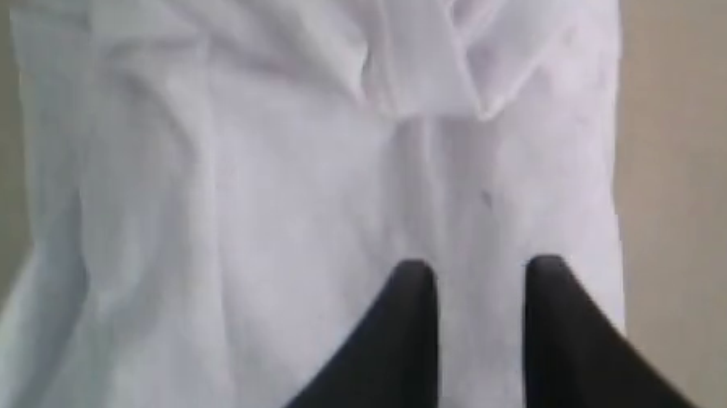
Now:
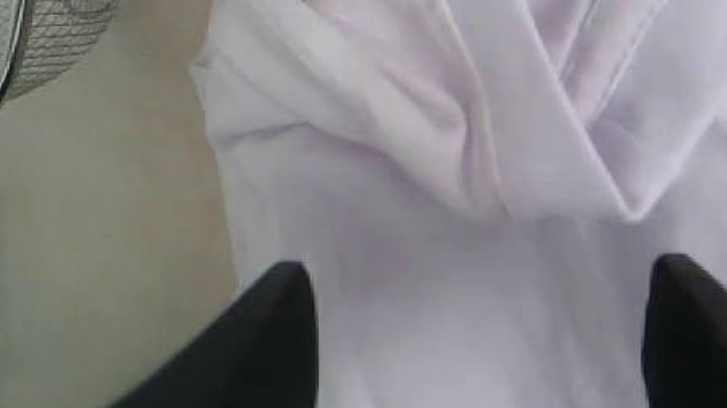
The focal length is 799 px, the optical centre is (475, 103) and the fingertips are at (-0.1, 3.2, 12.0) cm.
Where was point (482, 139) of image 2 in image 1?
[381, 53]
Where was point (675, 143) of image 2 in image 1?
[516, 74]
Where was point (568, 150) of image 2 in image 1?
[449, 64]
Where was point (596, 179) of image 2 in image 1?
[465, 87]
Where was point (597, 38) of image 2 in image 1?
out of view
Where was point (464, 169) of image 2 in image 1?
[364, 74]
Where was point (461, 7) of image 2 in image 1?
out of view
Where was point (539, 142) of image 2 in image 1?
[428, 58]
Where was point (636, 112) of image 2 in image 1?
[491, 52]
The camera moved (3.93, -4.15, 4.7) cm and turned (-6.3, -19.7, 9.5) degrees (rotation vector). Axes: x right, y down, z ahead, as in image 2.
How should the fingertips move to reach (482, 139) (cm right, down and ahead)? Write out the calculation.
In image 1: (381, 53)
Lens distortion: small
Without the rotation = (381, 53) rotated by (6.3, 19.7, -9.5) degrees = (644, -45)
Parallax in y = -45 - 139 = -184 px
Pixels from centre = -45 - 103 = -148 px
Depth = (focal length × move down - pixels from centre × move ahead) / parallax = (799 × (-4.15) - (-148) × 4.7) / (-184) = (-3315.85 - (-695.6)) / (-184) = -2620.25 / (-184) = 14.2 cm
Right of the camera = (x - centre x) × depth / focal length = (482 - 475) × 14.2 / 799 = 0.1 cm
Down from the camera = (y - centre y) × depth / focal length = (139 - 103) × 14.2 / 799 = 0.6 cm
Offset = (right, down, depth) - fingertips = (0.1, 0.6, 14.2) - (-0.1, 3.2, 12.0) = (0.2, -2.6, 2.2) cm
If I closed now, would that point be between the fingertips? no
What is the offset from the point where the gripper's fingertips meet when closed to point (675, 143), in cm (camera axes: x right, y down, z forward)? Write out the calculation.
In image 1: (516, 74)
Lens distortion: small
Without the rotation = (516, 74) rotated by (6.3, 19.7, -9.5) degrees = (795, -53)
Parallax in y = -53 - 143 = -196 px
Pixels from centre = -53 - 103 = -156 px
Depth = (focal length × move down - pixels from centre × move ahead) / parallax = (799 × (-4.15) - (-156) × 4.7) / (-196) = (-3315.85 - (-733.2)) / (-196) = -2582.65 / (-196) = 13.2 cm
Right of the camera = (x - centre x) × depth / focal length = (675 - 475) × 13.2 / 799 = 3.3 cm
Down from the camera = (y - centre y) × depth / focal length = (143 - 103) × 13.2 / 799 = 0.7 cm
Offset = (right, down, depth) - fingertips = (3.3, 0.7, 13.2) - (-0.1, 3.2, 12.0) = (3.4, -2.5, 1.2) cm
If I closed now, would that point be between the fingertips? no
